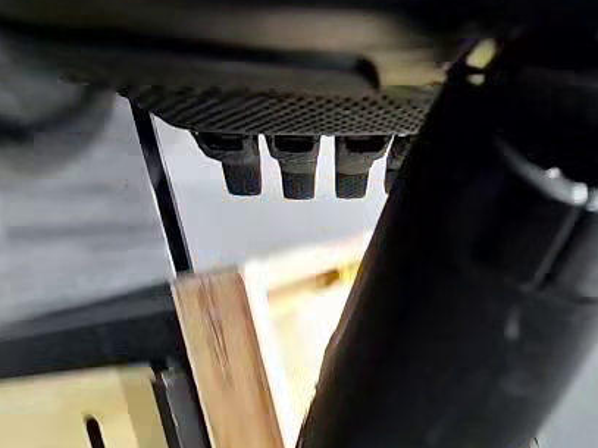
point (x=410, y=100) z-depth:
6.9 cm.
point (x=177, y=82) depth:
6.7 cm.
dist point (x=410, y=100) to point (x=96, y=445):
39.6 cm.
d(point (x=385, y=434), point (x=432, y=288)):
2.6 cm.
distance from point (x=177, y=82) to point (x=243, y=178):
8.5 cm.
